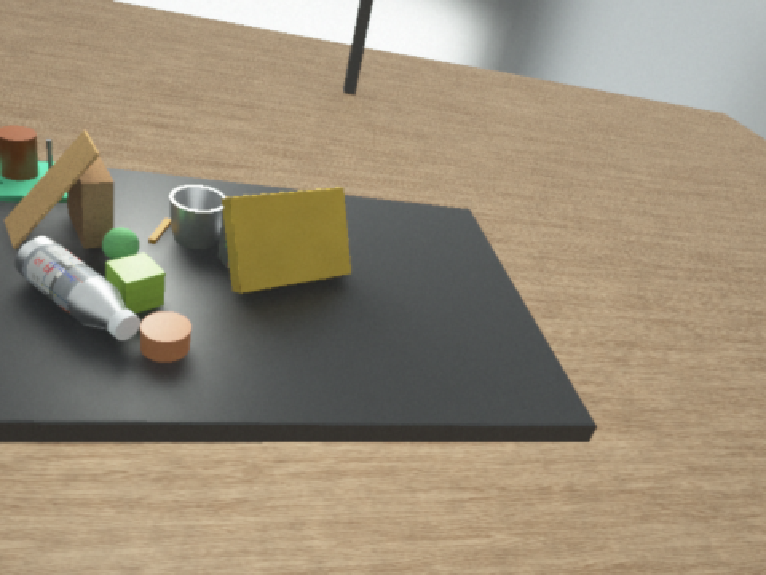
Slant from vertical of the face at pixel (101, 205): 0 deg
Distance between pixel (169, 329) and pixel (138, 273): 8.6cm
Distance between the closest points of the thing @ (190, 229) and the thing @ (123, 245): 5.5cm
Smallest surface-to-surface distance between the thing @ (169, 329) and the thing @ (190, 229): 17.4cm
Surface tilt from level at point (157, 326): 0 deg
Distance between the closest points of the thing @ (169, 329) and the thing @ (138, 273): 4.1cm
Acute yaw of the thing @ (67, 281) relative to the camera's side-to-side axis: 37 deg
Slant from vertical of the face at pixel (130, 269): 90 deg
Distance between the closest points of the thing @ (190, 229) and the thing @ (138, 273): 9.6cm
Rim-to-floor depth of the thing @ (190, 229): 5.9cm
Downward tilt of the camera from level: 33 deg
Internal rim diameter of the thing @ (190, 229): 6.6cm
